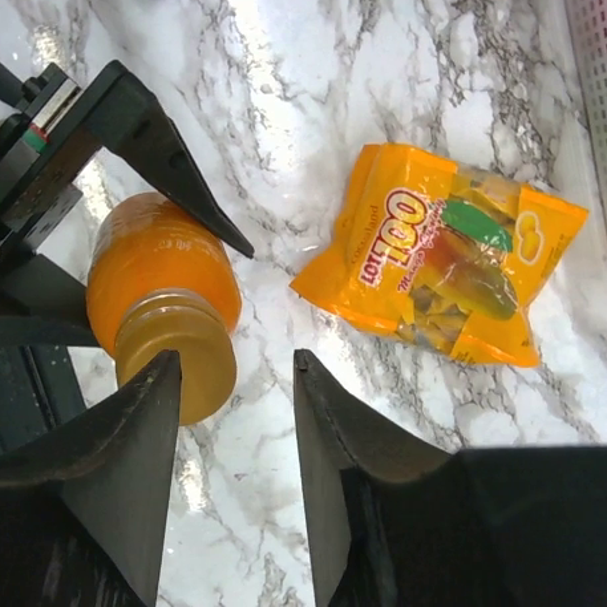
(1) Would the yellow snack packet at (444, 249) get closer to the centre if the camera's view shifted right?
Solution: yes
(2) If you stood in front of the camera facing into its lens, which hand would be on the side of the bottle at (164, 291): left or right?
Solution: right
(3) Reading the picture like a line of English text, which of the yellow snack packet at (444, 249) or the bottle at (164, 291) would you reach last?
Solution: the yellow snack packet
(4) In a depth map from this camera where larger values mean farther, would the yellow snack packet at (444, 249) have a smaller value than the bottle at (164, 291)?
Solution: no
